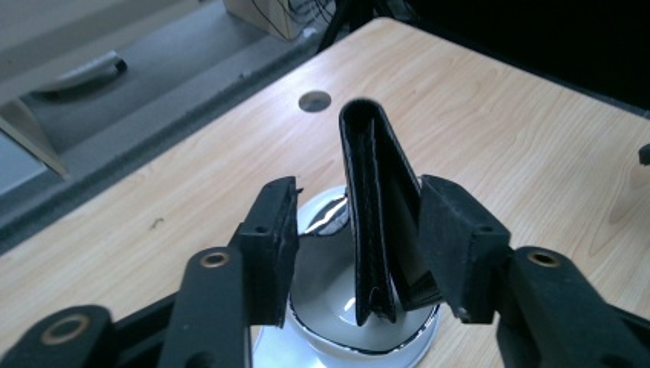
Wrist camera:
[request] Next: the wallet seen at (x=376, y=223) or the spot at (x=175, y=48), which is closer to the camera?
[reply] wallet seen at (x=376, y=223)
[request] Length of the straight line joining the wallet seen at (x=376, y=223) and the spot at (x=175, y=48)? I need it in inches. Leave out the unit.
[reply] 73.9
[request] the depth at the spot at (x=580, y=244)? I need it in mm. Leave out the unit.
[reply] 330
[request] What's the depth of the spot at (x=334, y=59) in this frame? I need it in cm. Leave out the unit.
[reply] 55.1
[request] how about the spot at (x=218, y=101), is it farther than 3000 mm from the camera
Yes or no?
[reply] No
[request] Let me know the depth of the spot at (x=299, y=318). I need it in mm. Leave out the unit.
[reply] 229
